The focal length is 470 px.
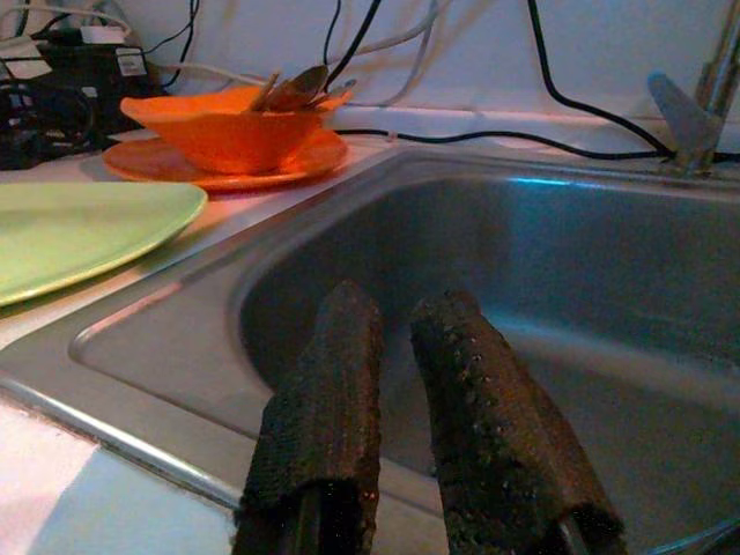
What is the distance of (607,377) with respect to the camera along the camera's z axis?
0.418 m

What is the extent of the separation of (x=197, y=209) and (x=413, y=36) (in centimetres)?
34.0

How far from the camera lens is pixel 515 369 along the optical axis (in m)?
0.071

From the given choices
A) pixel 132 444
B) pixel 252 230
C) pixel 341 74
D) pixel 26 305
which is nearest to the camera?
pixel 132 444

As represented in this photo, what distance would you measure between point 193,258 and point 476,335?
21.1 cm

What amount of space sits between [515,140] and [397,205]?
18.4 cm

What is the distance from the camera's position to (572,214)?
40.9 cm

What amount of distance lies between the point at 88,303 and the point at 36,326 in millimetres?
23

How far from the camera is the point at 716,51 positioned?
1.284 feet

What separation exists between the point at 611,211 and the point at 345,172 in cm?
23.7

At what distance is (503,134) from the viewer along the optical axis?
0.493 m

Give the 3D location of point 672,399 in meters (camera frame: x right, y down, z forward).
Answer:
(0.265, 0.111, 0.395)

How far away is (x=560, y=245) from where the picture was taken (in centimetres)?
42.2

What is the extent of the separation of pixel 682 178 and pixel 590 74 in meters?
0.136

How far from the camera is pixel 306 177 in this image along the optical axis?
0.382 m

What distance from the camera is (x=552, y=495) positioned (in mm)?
54

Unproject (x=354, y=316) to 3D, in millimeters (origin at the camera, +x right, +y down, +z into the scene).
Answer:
(-3, 8, 84)

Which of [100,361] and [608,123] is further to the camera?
[608,123]

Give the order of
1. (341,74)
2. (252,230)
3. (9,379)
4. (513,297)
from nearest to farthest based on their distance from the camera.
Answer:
(9,379)
(252,230)
(513,297)
(341,74)

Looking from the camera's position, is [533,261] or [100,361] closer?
[100,361]

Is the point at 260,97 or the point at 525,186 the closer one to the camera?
the point at 260,97

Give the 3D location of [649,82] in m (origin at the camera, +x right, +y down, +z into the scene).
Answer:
(0.226, -0.153, 0.364)

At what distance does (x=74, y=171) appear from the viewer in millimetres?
447
